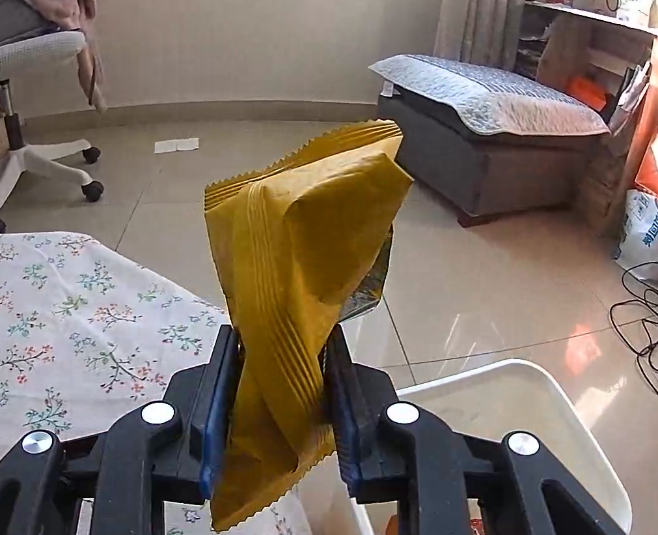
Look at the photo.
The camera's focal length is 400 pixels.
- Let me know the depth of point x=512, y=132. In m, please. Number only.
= 0.90
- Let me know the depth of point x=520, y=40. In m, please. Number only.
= 1.40
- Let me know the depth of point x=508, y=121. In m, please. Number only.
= 0.89
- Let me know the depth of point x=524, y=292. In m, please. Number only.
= 0.88
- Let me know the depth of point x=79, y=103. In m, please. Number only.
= 1.47
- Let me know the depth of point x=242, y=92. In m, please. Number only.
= 1.62
